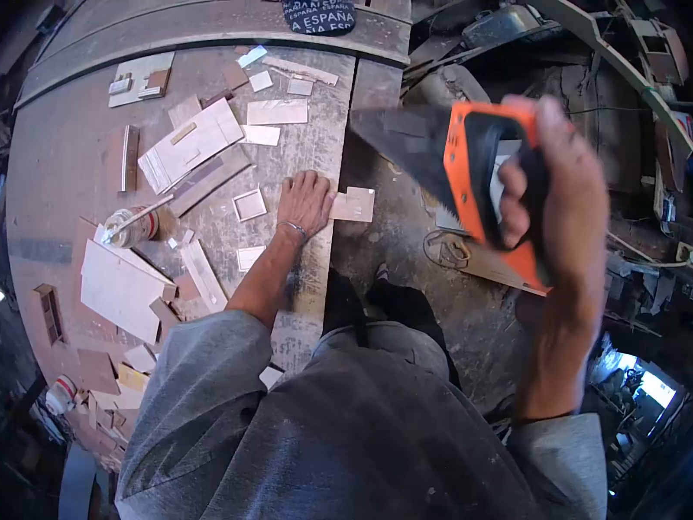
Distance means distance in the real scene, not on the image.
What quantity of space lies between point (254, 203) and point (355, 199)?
0.214 meters

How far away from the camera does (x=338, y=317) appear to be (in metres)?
1.495

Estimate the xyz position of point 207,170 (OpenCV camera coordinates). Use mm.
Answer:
(-284, -185, 471)

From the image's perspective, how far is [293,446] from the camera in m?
0.164

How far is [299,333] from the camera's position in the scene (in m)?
0.621

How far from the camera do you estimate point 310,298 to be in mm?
602

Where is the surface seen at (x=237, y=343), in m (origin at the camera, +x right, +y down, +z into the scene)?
(-0.117, 0.089, 0.259)

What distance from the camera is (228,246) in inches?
21.10

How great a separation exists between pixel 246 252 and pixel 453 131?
0.457m

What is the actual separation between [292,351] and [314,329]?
0.082 meters

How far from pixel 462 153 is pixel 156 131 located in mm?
597

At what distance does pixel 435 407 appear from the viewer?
0.254 meters

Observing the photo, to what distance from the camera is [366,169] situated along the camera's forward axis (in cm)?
136.5

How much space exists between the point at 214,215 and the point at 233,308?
10.94 inches

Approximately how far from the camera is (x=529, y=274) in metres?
0.150

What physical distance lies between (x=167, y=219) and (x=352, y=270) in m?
1.035

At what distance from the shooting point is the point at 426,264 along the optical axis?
4.932 ft

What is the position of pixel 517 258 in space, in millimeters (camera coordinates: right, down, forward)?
(119, -2, 158)
